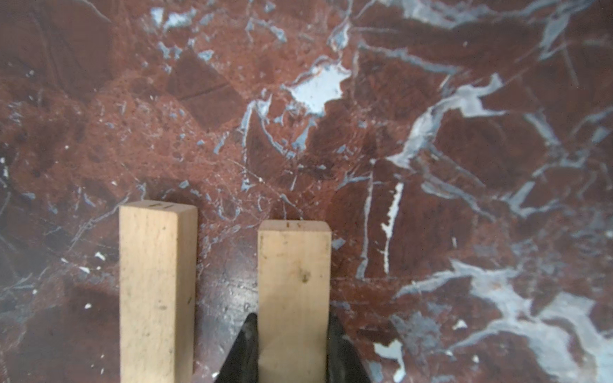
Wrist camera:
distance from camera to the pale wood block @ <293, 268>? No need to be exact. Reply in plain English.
The depth is 8 centimetres.
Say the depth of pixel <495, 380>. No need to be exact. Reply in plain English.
10 centimetres from the camera.
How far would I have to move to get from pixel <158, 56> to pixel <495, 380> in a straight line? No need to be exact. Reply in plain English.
Best guess: 18 centimetres.
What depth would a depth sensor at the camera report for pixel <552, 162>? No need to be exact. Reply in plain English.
Looks like 9 centimetres.
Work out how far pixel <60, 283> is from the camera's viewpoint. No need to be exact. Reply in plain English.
I'd estimate 11 centimetres.
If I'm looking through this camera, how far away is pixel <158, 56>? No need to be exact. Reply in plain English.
Its depth is about 9 centimetres.
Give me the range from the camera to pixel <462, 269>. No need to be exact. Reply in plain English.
Its depth is about 9 centimetres.
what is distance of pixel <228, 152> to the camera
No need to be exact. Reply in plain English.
Looks like 9 centimetres.
